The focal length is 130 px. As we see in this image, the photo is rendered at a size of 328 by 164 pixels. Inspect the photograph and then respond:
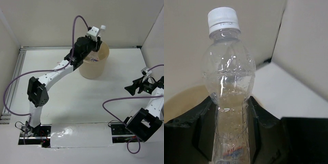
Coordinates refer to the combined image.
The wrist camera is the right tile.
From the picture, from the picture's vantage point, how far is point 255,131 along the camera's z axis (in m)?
0.07

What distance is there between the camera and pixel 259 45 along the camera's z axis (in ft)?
2.10

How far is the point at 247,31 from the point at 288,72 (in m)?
0.33

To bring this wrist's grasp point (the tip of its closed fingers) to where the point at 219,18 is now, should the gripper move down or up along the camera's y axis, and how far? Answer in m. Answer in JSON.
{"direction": "up", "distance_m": 0.076}

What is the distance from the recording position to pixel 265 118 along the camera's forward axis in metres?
0.08

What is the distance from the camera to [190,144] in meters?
0.06

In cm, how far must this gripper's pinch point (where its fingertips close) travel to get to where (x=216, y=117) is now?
3.0

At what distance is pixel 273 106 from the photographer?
1.849ft

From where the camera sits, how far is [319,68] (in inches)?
23.16

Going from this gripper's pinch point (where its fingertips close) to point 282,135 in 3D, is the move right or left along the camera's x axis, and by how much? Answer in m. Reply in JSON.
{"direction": "right", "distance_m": 0.026}

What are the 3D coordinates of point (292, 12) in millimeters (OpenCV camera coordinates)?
(196, -290, 570)

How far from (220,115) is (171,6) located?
321 millimetres

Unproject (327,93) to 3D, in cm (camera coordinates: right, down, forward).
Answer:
(35.7, 5.0, 60.4)

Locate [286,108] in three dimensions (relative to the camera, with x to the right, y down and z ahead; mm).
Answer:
(164, 109, 560)

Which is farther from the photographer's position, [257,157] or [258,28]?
[258,28]

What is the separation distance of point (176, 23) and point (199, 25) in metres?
0.07

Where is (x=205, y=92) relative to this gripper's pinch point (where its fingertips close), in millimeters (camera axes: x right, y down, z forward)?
(-83, 8, 166)

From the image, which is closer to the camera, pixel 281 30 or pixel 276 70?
pixel 281 30

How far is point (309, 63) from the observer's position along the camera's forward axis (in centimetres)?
61.3

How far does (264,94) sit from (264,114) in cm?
51.4

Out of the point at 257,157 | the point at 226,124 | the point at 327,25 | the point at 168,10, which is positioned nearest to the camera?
the point at 257,157

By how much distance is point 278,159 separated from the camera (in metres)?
0.04

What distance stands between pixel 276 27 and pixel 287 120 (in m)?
0.67

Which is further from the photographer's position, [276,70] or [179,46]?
[276,70]

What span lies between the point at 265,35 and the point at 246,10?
0.18m

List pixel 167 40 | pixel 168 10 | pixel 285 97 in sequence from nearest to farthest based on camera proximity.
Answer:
pixel 168 10, pixel 167 40, pixel 285 97

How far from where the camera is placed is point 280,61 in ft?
2.46
